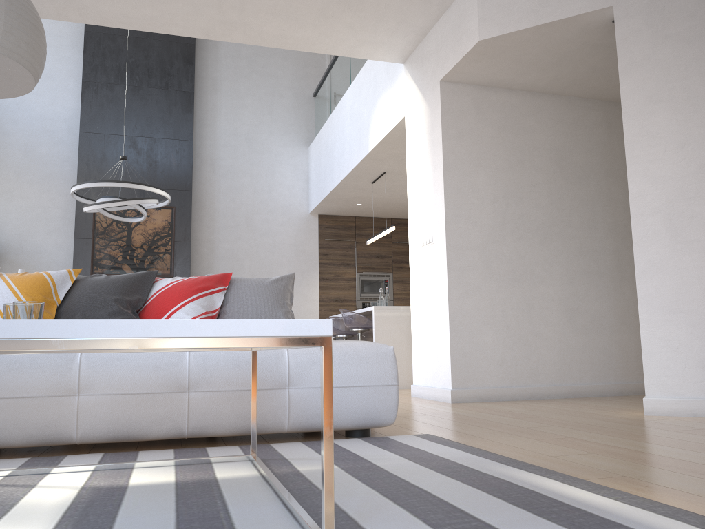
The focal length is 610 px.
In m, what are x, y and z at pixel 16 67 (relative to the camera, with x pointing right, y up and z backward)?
(-1.26, 0.74, -2.30)

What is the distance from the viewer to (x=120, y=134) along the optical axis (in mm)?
8444

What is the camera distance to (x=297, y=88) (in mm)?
9625

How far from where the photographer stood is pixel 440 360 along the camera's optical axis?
4.69m

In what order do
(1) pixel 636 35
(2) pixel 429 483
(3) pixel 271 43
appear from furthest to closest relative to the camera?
(3) pixel 271 43 → (1) pixel 636 35 → (2) pixel 429 483

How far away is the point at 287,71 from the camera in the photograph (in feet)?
31.6

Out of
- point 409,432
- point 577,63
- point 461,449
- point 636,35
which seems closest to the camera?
point 461,449

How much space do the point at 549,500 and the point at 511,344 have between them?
327cm

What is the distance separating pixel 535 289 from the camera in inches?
190

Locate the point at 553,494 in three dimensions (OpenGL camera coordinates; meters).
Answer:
(0.51, -0.59, -1.56)

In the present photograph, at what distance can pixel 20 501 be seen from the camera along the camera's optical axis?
1575 millimetres

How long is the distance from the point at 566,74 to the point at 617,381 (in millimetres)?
2478

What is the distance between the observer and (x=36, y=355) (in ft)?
7.73

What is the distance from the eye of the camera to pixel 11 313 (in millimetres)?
1679

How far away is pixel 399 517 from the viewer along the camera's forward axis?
4.47ft

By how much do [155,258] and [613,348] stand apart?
592 cm

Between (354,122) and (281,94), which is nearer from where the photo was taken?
(354,122)

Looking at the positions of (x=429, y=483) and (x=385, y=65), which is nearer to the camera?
(x=429, y=483)

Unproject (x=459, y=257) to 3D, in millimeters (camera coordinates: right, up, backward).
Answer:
(819, 50, -4670)

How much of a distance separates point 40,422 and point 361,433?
131 centimetres

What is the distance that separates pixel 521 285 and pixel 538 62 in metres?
1.69

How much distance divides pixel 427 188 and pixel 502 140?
0.70m
